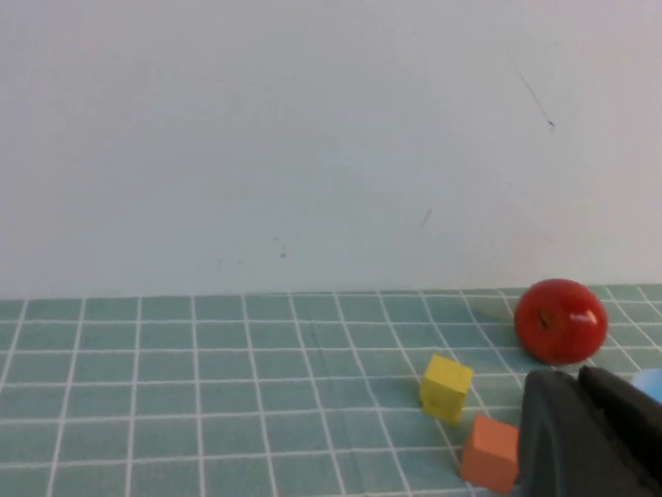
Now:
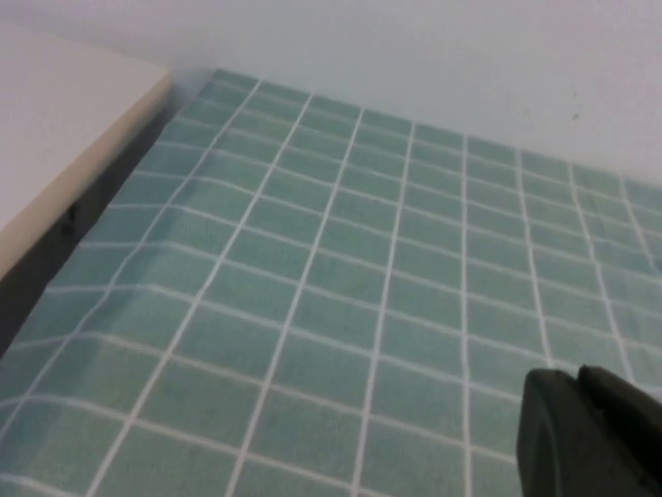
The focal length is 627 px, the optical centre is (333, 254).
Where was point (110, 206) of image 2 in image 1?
out of view
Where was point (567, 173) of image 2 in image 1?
[287, 311]
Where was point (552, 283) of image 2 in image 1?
[283, 455]
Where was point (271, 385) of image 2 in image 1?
out of view
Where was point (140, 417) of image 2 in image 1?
out of view
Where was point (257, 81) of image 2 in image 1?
out of view
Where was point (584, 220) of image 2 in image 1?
[307, 362]
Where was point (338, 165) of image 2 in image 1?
[58, 394]
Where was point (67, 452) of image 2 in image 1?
out of view
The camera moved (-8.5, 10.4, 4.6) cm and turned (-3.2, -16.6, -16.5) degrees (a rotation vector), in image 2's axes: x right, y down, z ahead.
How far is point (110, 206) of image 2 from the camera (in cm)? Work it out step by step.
Same point in image 1: out of view, so can't triangulate
Estimated depth ≈ 37.9 cm
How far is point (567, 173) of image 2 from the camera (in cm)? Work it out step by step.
Same point in image 1: (287, 311)
Lens distortion: small
With the camera's turn undone = (287, 311) rotated by (3.2, 16.6, 16.5) degrees = (459, 288)
Disparity in y = 288 − 173 = 115 px
Pixels from centre = 288 − 254 = 34 px
Depth = (focal length × move down − pixels from centre × move ahead) / disparity = (627 × 10.4 − 34 × 4.6) / 115 = (6520.8 − 156.4) / 115 = 6364.4 / 115 = 55.3 cm
